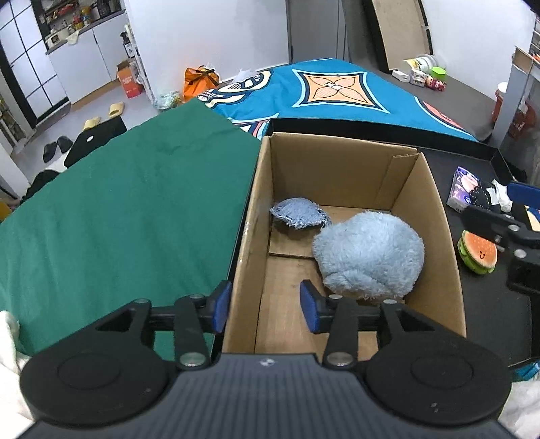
**Find the depth of point (191, 349).**
Around 6.3 centimetres

**Give the pixel coordinates of the fluffy light-blue plush. If it isn't there, say "None".**
(370, 255)

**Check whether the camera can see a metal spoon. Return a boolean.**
False

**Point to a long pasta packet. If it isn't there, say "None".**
None

**Point to a cardboard box, then give the depth in cm. If it isn't there, say "None".**
(435, 216), 16.5 centimetres

**At which pixel can you see a watermelon-shaped soft toy, and how far away, in cm? If it isn't there, say "None".**
(478, 252), 20.2 centimetres

**Give an estimate of the distance between point (275, 86) and the blue patterned blanket near (338, 91). If it isn't there, say "None".**
Around 13.1 centimetres

